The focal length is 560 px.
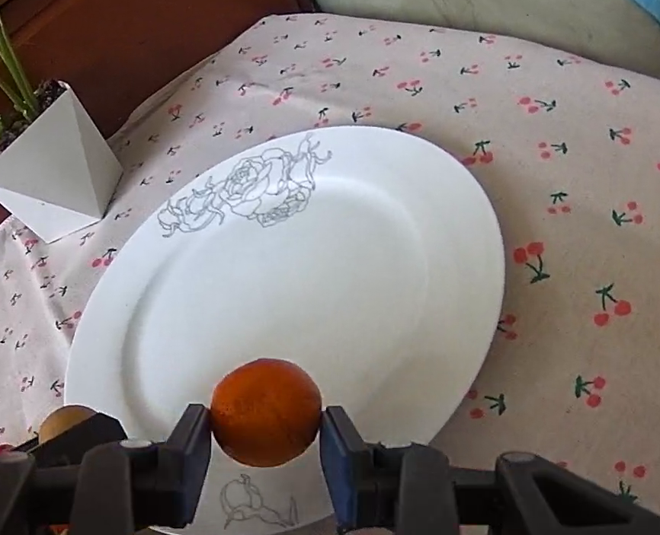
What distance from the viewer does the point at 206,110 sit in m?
0.401

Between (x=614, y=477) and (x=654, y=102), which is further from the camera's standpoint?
(x=654, y=102)

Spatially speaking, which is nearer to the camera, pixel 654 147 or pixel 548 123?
pixel 654 147

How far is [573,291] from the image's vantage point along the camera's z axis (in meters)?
0.193

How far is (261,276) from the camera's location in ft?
0.835

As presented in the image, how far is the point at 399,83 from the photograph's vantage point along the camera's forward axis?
0.313 metres

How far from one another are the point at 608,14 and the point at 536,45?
52 millimetres

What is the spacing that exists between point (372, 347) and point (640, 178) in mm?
131

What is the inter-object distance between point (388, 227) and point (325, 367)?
0.222 ft

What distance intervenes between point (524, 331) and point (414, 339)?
40mm

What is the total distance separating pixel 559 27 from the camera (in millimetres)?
307

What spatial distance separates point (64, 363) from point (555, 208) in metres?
0.253

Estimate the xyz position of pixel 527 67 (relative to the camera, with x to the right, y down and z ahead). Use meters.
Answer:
(0.105, -0.104, 0.272)

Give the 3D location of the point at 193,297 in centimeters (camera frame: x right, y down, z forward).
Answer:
(-6.4, 1.4, 26.3)

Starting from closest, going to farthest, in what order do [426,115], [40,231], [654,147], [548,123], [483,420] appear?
[483,420] < [654,147] < [548,123] < [426,115] < [40,231]

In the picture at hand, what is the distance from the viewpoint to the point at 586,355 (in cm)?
17.7

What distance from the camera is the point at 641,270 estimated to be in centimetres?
18.6

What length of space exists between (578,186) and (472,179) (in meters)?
0.046

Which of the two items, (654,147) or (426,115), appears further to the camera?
(426,115)

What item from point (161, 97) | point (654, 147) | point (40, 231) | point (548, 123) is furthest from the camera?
point (161, 97)

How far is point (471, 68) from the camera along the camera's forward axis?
293 millimetres

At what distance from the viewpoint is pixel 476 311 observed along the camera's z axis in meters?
0.188

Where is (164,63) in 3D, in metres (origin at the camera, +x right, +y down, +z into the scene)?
(-0.134, -0.171, 0.437)
